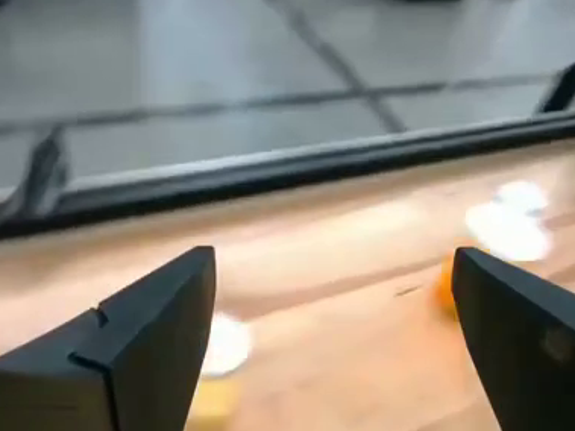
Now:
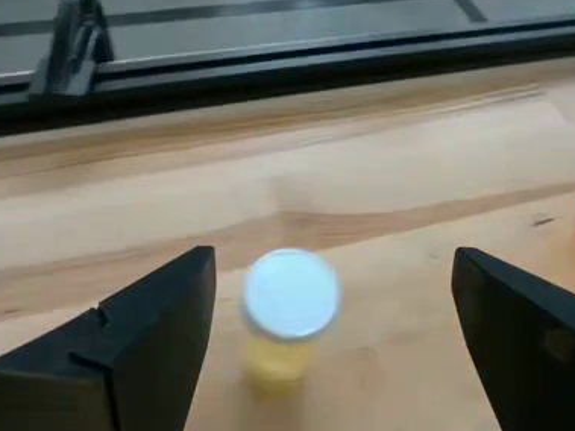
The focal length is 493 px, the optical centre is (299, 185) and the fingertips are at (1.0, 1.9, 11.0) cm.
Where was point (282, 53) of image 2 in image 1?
[214, 171]
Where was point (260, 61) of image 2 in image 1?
[196, 178]
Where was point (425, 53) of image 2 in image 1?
[322, 167]
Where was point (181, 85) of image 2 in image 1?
[132, 200]
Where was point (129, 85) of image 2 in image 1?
[89, 203]
